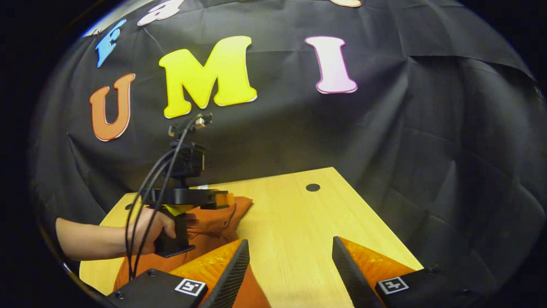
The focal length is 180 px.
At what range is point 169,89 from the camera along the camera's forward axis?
1.828 ft

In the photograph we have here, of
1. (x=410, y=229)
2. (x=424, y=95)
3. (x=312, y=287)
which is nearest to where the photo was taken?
(x=312, y=287)

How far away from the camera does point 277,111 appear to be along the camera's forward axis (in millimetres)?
632

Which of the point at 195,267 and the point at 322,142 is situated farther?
the point at 322,142

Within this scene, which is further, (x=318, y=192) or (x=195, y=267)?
(x=318, y=192)

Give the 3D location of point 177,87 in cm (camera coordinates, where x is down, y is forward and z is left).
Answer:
(-28.8, 56.0, 36.8)

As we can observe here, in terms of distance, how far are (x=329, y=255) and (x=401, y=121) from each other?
709 mm

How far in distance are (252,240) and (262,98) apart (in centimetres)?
51.7

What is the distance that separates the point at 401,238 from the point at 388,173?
1.383 ft

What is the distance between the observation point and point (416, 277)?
47 millimetres

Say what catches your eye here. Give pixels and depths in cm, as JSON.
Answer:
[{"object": "garment", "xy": [216, 227], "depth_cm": 46.8}]

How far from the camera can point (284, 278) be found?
0.287 metres

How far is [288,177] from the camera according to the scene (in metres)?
0.761

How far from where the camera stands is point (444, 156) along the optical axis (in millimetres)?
454

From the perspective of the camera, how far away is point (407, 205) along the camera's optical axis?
64.4 centimetres

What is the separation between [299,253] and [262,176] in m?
0.462

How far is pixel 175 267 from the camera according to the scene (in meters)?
0.304

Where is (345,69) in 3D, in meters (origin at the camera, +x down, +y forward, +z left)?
(-0.381, 0.580, -0.269)
